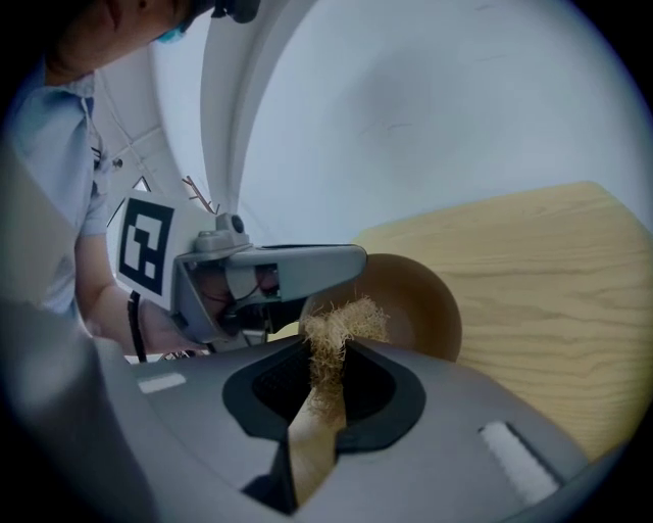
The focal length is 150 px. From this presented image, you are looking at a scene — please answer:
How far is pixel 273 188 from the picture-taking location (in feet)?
2.126

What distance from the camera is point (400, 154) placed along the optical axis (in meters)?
0.273

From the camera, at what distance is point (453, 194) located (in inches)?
9.90

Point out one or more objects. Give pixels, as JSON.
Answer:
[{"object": "bowl", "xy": [412, 301]}]

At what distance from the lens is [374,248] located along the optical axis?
336mm

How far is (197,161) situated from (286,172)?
68.7cm

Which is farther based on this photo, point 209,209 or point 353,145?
point 209,209

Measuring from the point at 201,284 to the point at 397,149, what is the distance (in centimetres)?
38.5

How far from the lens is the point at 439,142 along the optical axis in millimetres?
208

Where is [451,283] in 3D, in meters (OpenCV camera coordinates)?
(0.141, 0.028, 0.147)

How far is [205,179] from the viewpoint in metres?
0.757

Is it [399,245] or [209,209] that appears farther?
[209,209]

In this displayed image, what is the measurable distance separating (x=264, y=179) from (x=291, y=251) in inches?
27.92

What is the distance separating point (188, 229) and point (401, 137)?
369mm

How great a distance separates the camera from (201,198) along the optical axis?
2.932 ft

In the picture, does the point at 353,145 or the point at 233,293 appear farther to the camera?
the point at 353,145

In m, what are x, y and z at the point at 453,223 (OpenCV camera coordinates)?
(0.221, -0.062, 0.224)

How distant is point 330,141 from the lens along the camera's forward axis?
0.348 meters
